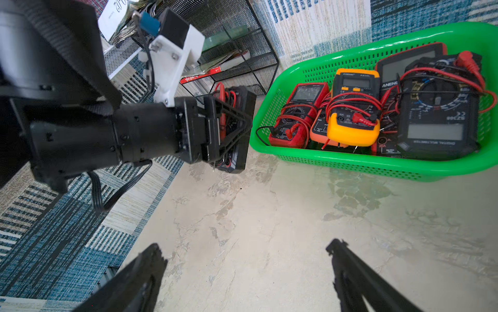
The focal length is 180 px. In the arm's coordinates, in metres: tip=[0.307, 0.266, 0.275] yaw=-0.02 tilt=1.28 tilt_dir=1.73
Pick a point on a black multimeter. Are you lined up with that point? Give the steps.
Black multimeter: at (438, 117)
Spot straight below the gripper: (338, 308)
Offset right in the image ≈ 0.187 m
Offset up in the image ≈ 0.148 m
Image right, in the arm's axes = (cos(yaw), sin(yaw)) = (cos(-0.02), sin(-0.02)) = (1.000, -0.020)
Image up, in the arm's axes = (-sin(yaw), cos(yaw)) = (0.020, 1.000)
Move = offset right × image right + offset up × image up = 0.187 × (1.000, -0.020) + 0.148 × (0.020, 1.000) = (0.190, 0.144) m
Goal = tip + move = (0.307, 0.266) + (0.190, 0.144) = (0.497, 0.410) m
Length of the move = √(0.190² + 0.144²) = 0.238 m
Lined up (within 0.02 m)? 0.238 ≥ 0.02, so no
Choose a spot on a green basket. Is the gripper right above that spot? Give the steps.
Green basket: at (396, 168)
Spot straight below the gripper: (338, 308)
Offset right in the image ≈ 0.130 m
Offset up in the image ≈ 0.118 m
Image right, in the arm's axes = (cos(yaw), sin(yaw)) = (cos(-0.02), sin(-0.02)) = (1.000, -0.020)
Image up, in the arm's axes = (-sin(yaw), cos(yaw)) = (0.020, 1.000)
Move = offset right × image right + offset up × image up = 0.130 × (1.000, -0.020) + 0.118 × (0.020, 1.000) = (0.132, 0.115) m
Goal = tip + move = (0.307, 0.266) + (0.132, 0.115) = (0.439, 0.381) m
Length of the move = √(0.132² + 0.115²) = 0.175 m
Lined up (within 0.02 m)? 0.175 ≥ 0.02, so no
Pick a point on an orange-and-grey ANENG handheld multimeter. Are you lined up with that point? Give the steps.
Orange-and-grey ANENG handheld multimeter: at (353, 109)
Spot straight below the gripper: (338, 308)
Offset right in the image ≈ 0.116 m
Offset up in the image ≈ 0.201 m
Image right, in the arm's axes = (cos(yaw), sin(yaw)) = (cos(-0.02), sin(-0.02)) = (1.000, -0.020)
Image up, in the arm's axes = (-sin(yaw), cos(yaw)) = (0.020, 1.000)
Move = offset right × image right + offset up × image up = 0.116 × (1.000, -0.020) + 0.201 × (0.020, 1.000) = (0.120, 0.199) m
Goal = tip + move = (0.307, 0.266) + (0.120, 0.199) = (0.427, 0.465) m
Length of the move = √(0.120² + 0.199²) = 0.232 m
Lined up (within 0.02 m)? 0.232 ≥ 0.02, so no
